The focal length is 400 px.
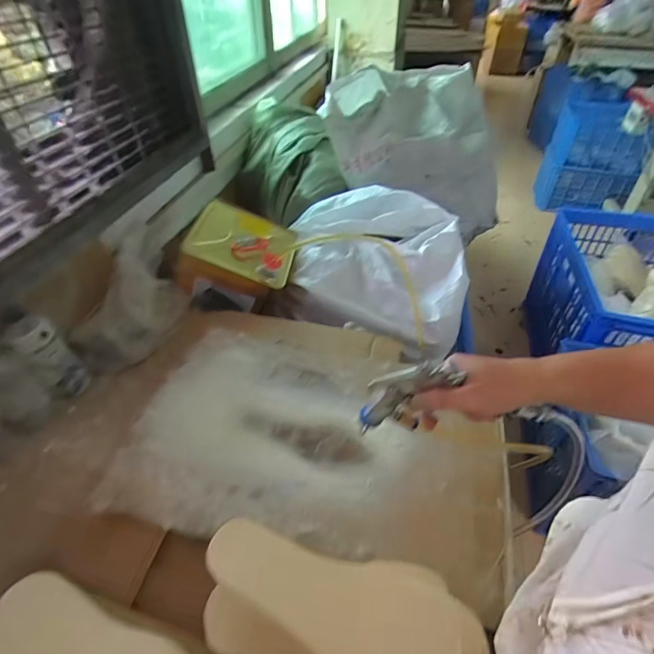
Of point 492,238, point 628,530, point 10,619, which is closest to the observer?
point 628,530

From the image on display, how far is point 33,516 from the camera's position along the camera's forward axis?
0.556 meters

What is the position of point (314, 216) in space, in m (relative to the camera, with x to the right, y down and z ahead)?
(-0.035, -0.307, 1.103)

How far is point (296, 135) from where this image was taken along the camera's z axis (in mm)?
1351

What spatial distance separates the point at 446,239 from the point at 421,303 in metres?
0.164

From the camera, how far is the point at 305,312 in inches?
38.38

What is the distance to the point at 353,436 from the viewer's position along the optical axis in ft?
2.050

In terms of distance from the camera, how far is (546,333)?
1617mm

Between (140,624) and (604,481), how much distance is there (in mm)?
1020

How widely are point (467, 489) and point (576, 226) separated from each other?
152.2 centimetres

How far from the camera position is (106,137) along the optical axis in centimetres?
86.1

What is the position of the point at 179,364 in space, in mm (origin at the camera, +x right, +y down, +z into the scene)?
(-269, 68, 725)

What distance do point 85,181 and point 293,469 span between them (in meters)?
0.706

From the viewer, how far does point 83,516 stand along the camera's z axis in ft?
1.755

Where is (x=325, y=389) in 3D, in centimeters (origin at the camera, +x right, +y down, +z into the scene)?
(-0.3, 11.0, 69.7)

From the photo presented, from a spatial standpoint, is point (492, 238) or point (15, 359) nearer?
point (15, 359)

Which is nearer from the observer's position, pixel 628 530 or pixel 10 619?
pixel 628 530

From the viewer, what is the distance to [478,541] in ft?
1.758

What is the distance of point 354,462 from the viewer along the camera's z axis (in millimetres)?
603

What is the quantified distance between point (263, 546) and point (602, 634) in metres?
0.326

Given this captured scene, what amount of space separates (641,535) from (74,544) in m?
0.600

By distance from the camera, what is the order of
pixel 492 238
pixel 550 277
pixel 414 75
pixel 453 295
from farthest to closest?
1. pixel 492 238
2. pixel 550 277
3. pixel 414 75
4. pixel 453 295
